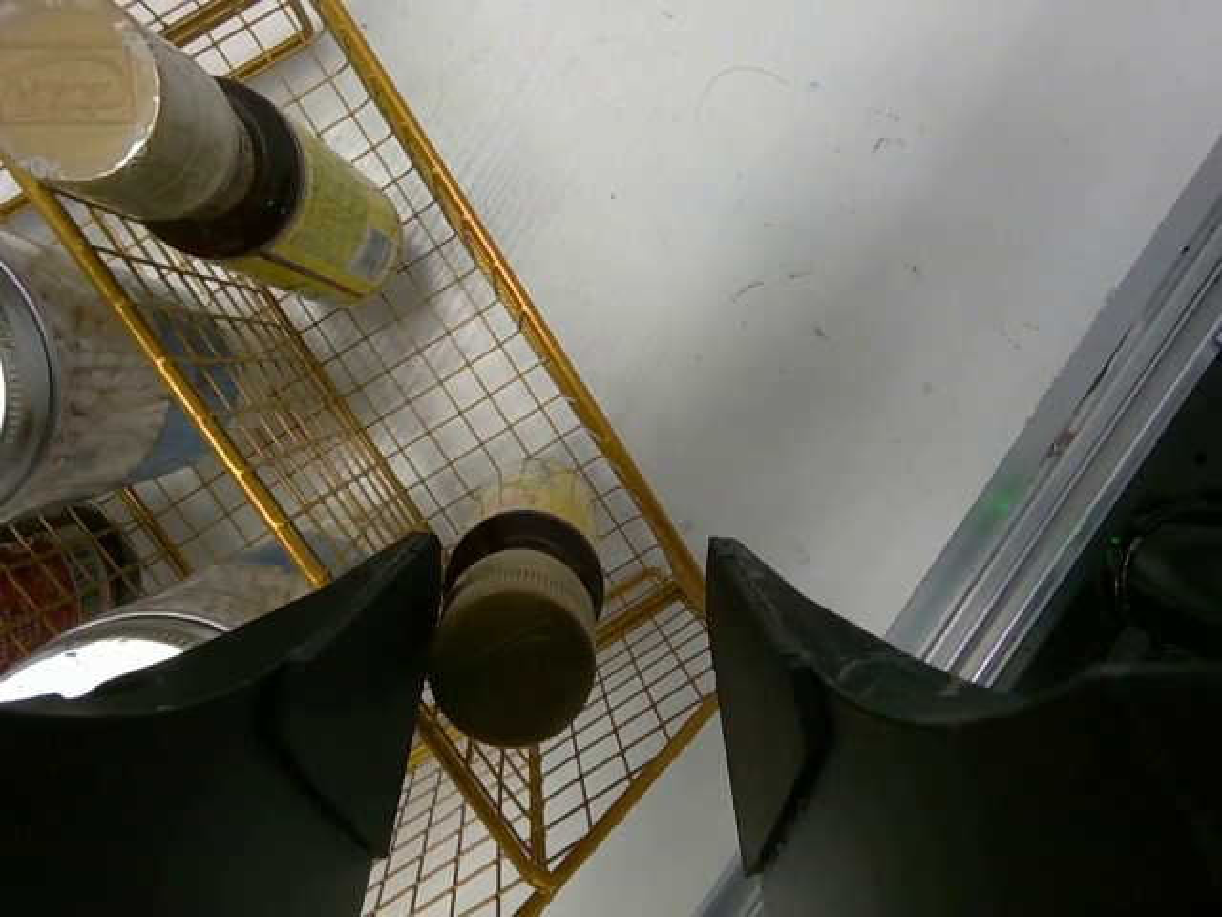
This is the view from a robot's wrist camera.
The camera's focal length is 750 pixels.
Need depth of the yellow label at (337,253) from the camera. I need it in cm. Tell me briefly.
Close to 19.2 cm.

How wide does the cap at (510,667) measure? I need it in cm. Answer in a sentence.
It measures about 2.7 cm.

